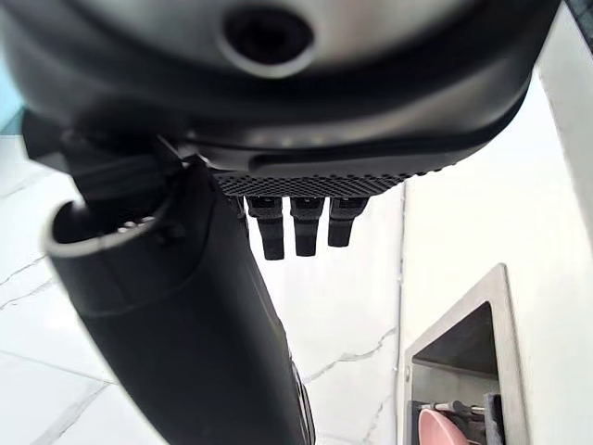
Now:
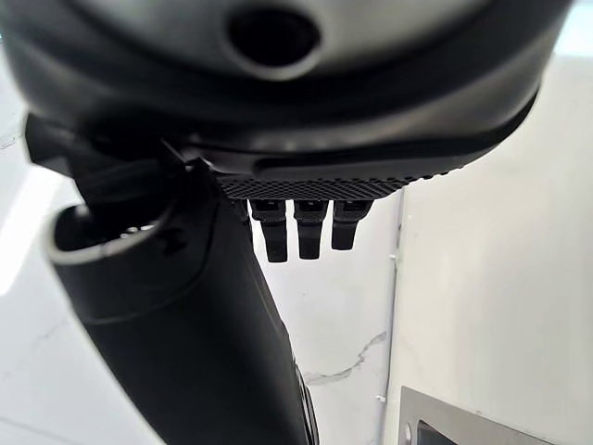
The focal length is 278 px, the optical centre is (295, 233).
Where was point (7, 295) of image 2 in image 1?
hidden
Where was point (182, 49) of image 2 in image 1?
on the gripper
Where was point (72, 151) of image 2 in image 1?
on the gripper
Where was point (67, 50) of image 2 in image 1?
on the gripper
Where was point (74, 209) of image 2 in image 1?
on the gripper
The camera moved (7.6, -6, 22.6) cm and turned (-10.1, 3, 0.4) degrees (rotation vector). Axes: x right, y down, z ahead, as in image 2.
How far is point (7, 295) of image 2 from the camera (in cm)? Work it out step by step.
In image 1: hidden, so can't triangulate
Depth ≈ 44.3 cm
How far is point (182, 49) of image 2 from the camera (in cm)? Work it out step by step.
In image 1: it moves with the camera, so can't triangulate
Depth ≈ 4.1 cm
